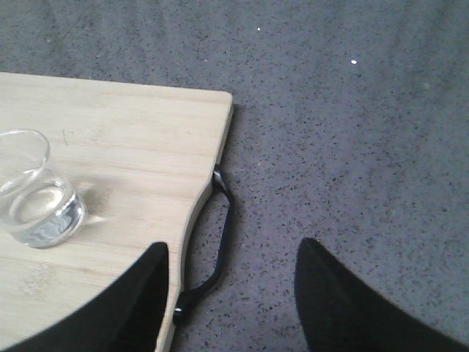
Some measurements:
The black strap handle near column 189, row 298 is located 10 centimeters from the end effector's fingertips.
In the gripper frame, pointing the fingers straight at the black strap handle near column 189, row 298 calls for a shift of 3 centimeters left and 7 centimeters down.
